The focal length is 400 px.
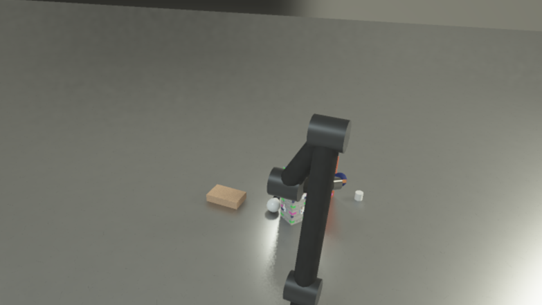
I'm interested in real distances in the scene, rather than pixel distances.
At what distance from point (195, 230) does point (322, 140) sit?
2.336 feet

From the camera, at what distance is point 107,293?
1.13 meters

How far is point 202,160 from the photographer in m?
1.83

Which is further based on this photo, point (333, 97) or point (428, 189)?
point (333, 97)

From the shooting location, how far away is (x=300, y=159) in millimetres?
930

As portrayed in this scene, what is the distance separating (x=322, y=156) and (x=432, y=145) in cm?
140.0

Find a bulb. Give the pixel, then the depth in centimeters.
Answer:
(273, 204), 147.2 centimeters

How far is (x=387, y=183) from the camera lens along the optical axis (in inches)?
67.48

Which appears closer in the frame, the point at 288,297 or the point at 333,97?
the point at 288,297

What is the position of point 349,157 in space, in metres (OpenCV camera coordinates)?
(0.376, 0.023, 1.914)

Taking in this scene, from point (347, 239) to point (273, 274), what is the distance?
1.009 ft

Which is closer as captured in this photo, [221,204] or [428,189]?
[221,204]

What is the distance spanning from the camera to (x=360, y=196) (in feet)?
5.18

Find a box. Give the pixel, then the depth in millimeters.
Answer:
(226, 196), 1525 millimeters

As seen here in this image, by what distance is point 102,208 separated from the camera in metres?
1.48

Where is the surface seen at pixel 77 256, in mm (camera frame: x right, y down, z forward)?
(-600, 322, 1257)

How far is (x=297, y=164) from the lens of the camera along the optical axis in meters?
0.94

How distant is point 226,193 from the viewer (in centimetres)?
154.6

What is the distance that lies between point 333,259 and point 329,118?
59.9 centimetres
